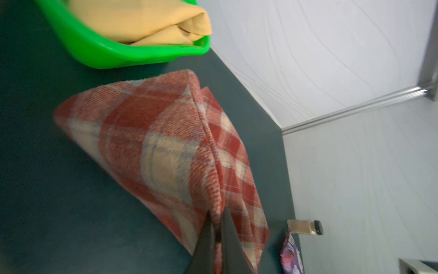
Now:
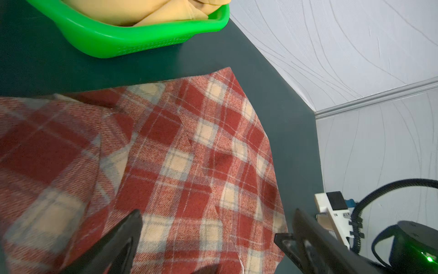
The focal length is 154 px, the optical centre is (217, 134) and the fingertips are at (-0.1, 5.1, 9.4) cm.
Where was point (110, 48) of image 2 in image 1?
[109, 60]
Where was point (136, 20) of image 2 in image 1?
[134, 41]
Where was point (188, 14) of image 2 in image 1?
[178, 40]
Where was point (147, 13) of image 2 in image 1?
[144, 36]
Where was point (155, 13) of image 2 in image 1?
[151, 37]
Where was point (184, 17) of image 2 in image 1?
[174, 42]
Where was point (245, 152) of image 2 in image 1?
[227, 159]
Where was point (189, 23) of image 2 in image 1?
[178, 47]
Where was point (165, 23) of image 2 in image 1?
[158, 45]
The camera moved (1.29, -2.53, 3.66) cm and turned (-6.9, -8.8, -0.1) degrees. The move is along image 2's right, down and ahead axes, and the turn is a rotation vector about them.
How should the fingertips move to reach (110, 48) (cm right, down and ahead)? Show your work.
In image 1: (109, 60)
Lens distortion: small
With the camera's turn undone = (109, 60) rotated by (6.9, 8.8, 0.1) degrees = (136, 44)
Shift in x = 136 - 110 = 26 px
Pixels from centre = 136 - 217 = -81 px
Depth = (focal length * move right - pixels from centre * move ahead) / shift = (154 * 1.29 - (-81) * 3.66) / 26 = (198.66 - (-296.46)) / 26 = 495.12 / 26 = 19.0 cm
Right of the camera ~ -13.2 cm
Down from the camera ~ -9.9 cm
Offset = (right, down, depth) - fingertips = (-13.2, -9.9, 19.0) - (-0.1, 5.1, 9.4) = (-13.1, -15.0, 9.6) cm
Would closing now pinch that exact spot? no
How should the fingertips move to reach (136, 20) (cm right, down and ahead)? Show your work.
In image 1: (134, 41)
Lens distortion: small
With the camera's turn undone = (134, 41) rotated by (6.9, 8.8, 0.1) degrees = (157, 21)
Shift in x = 157 - 136 = 21 px
Pixels from centre = 157 - 217 = -60 px
Depth = (focal length * move right - pixels from centre * move ahead) / shift = (154 * 1.29 - (-60) * 3.66) / 21 = (198.66 - (-219.6)) / 21 = 418.26 / 21 = 19.9 cm
Right of the camera ~ -10.4 cm
Down from the camera ~ -13.7 cm
Offset = (right, down, depth) - fingertips = (-10.4, -13.7, 19.9) - (-0.1, 5.1, 9.4) = (-10.3, -18.8, 10.5) cm
Would closing now pinch that exact spot? no
